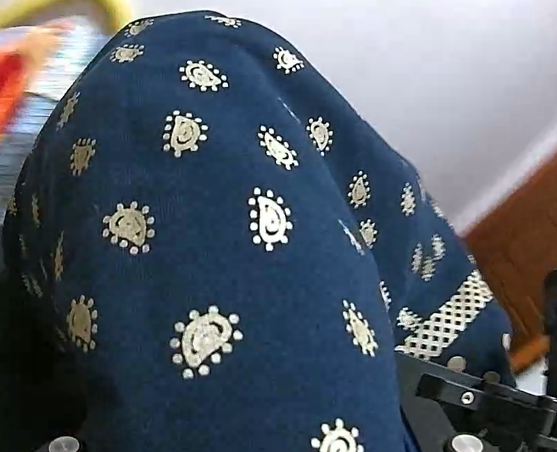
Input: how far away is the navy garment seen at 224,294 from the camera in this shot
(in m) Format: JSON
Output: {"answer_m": 0.076}
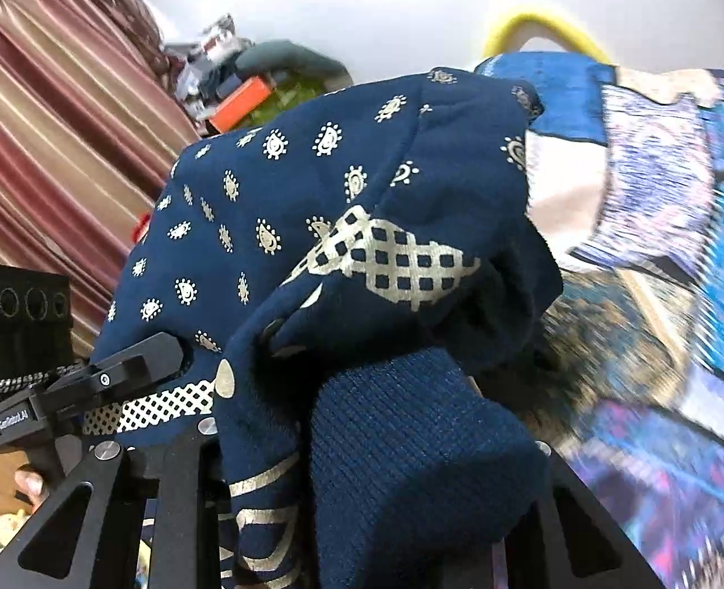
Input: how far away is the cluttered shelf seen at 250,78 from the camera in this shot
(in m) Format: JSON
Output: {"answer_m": 1.132}
